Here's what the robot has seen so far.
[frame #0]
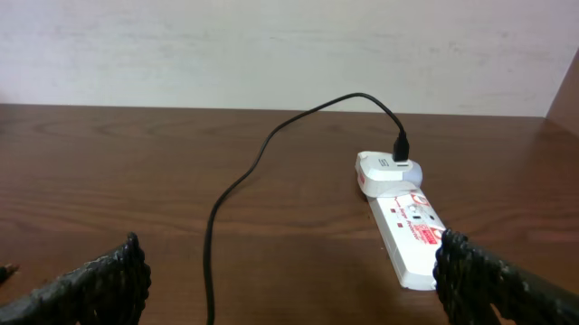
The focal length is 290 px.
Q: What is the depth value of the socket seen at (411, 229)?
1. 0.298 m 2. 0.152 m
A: 1.
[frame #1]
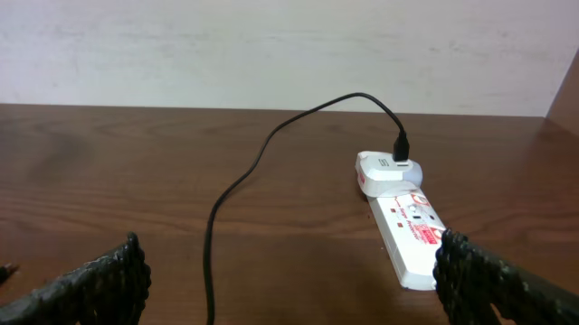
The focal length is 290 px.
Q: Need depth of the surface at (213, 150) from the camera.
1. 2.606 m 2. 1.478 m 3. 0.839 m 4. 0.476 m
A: 4.
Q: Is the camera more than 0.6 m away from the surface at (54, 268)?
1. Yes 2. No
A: 2.
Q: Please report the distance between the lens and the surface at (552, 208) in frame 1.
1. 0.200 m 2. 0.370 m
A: 2.
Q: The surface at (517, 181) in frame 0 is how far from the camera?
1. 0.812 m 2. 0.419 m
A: 2.
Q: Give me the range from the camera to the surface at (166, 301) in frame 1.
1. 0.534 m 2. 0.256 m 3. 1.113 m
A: 2.
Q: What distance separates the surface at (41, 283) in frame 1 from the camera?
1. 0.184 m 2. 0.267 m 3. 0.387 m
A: 2.
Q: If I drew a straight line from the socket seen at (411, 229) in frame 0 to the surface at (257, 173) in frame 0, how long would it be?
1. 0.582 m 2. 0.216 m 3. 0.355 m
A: 2.
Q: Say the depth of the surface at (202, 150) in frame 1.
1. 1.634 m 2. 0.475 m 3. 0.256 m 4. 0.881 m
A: 2.
